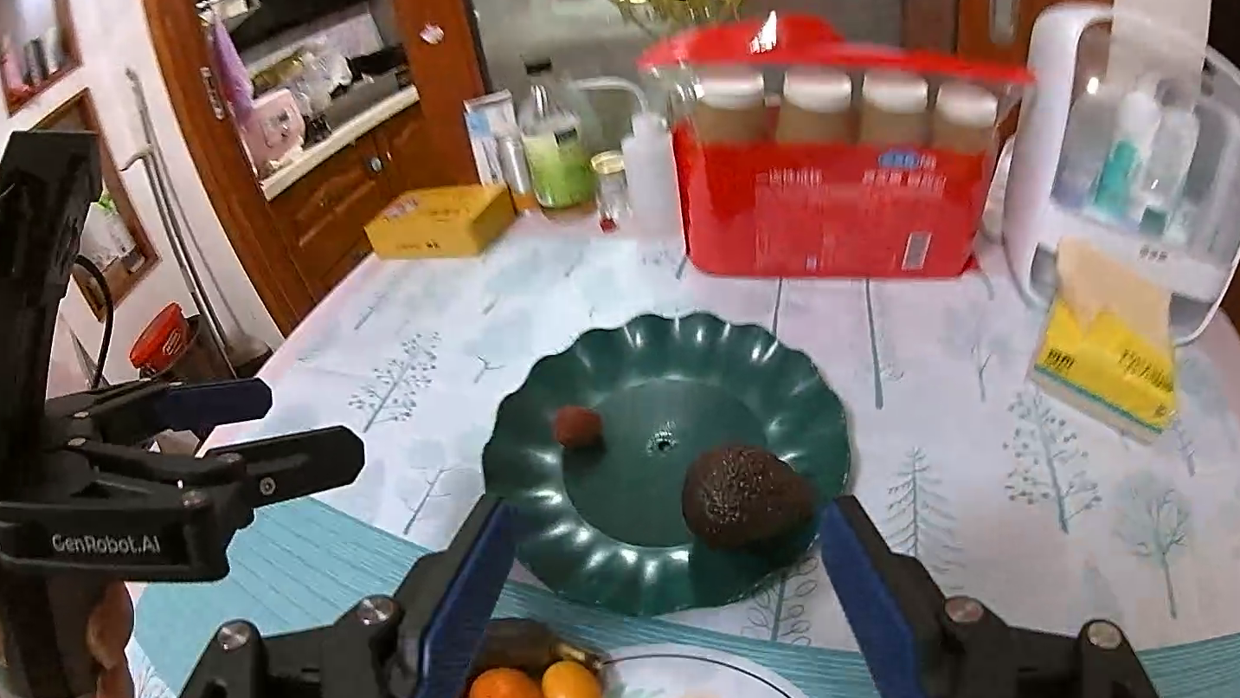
Should a claim that the avocado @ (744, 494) takes up more space than the yellow fruit @ (571, 690) be corrected?
A: yes
B: no
Answer:
B
In a top-to-bottom list of what's in the photo, would the avocado be placed ahead of the yellow fruit @ (571, 690)?
A: yes
B: no
Answer:
A
If one were laid flat on top of the other, which could end up completely hidden from above, the avocado or the yellow fruit @ (571, 690)?
A: the yellow fruit
B: the avocado
Answer:
A
